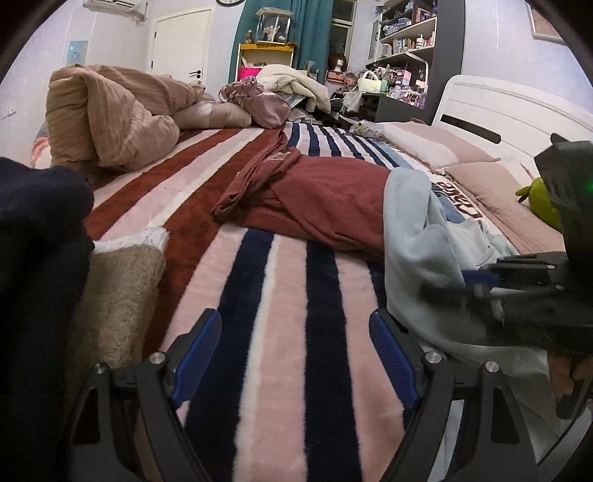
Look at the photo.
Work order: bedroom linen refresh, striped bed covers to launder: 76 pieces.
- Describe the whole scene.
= A bed with a striped cover fills most of the view, with clothes and bunched-up bedding lying on it. Behind it are a white door, teal curtains and crowded shelves, and a white headboard stands on the right. Dark gripper fingers with blue pads show at the bottom edge, and another dark device is held at the right.
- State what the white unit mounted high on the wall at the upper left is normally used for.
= It is an air conditioner, normally used to cool or heat the air in a room.
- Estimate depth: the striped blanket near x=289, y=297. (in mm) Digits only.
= 192
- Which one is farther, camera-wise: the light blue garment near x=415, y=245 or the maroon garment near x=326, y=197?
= maroon garment
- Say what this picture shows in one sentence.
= It shows a bedroom seen from a gripper's camera, with clothes and bedding spread over a striped bed.
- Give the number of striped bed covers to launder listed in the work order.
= 76 pieces
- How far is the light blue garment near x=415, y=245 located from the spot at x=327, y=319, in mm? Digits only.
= 92
